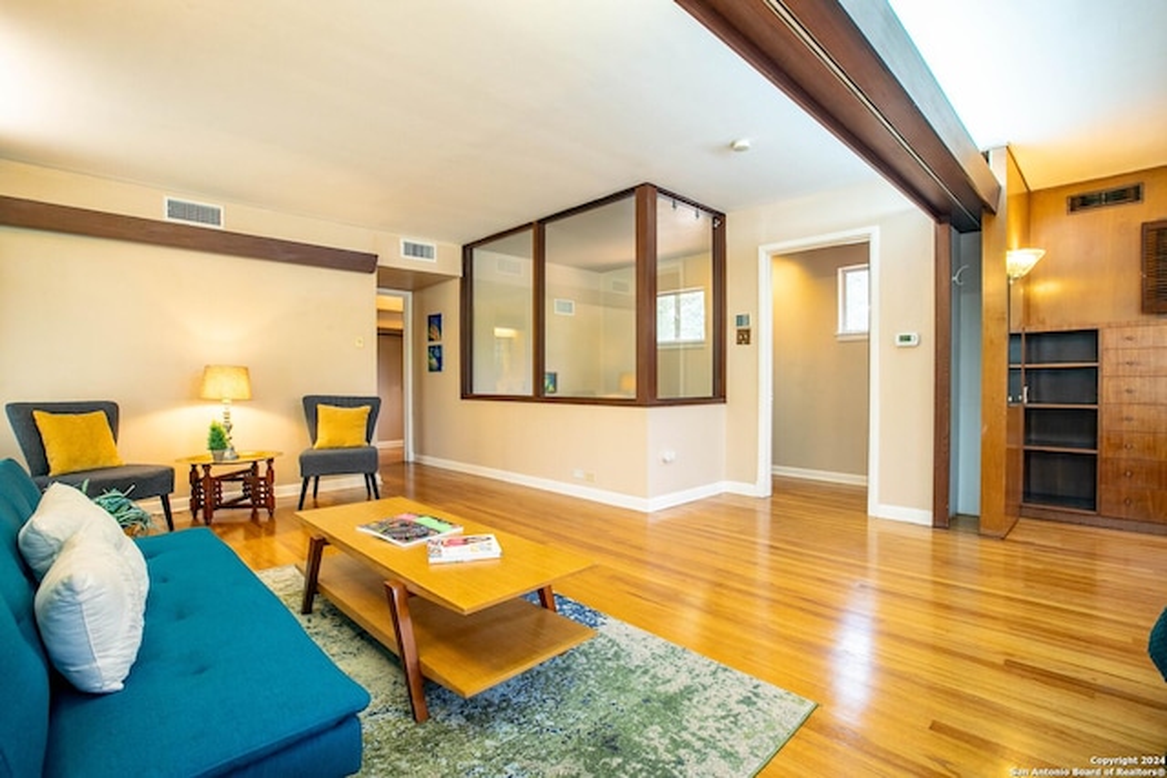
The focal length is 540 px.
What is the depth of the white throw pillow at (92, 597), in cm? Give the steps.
Edges: (112, 521), (89, 694)
Physical size ~ 36.9 cm
Apparent size = sqrt((112 - 89)**2 + (694 - 521)**2) = 175 px
Depth = focal length * physical size / apparent size = 540 * 36.9 / 175 = 113.9 cm
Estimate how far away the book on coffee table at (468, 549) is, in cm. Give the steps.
Edges: (426, 551), (501, 546)
Physical size ~ 28.7 cm
Apparent size = sqrt((501 - 426)**2 + (551 - 546)**2) = 75 px
Depth = focal length * physical size / apparent size = 540 * 28.7 / 75 = 206.6 cm
